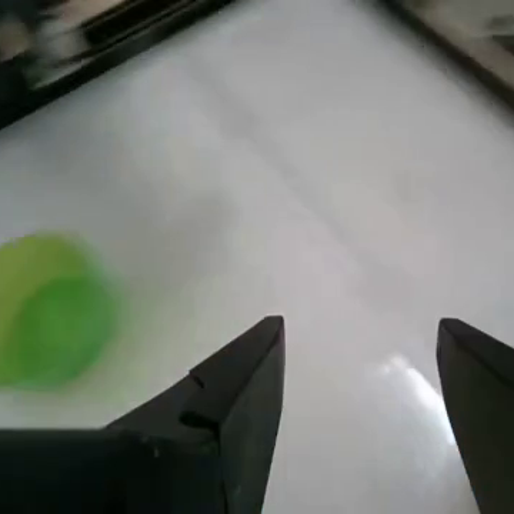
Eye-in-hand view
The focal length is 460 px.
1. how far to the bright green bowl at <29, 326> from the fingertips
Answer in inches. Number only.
13.7
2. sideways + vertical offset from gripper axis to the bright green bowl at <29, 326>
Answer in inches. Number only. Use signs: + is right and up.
(-9.2, -4.8)
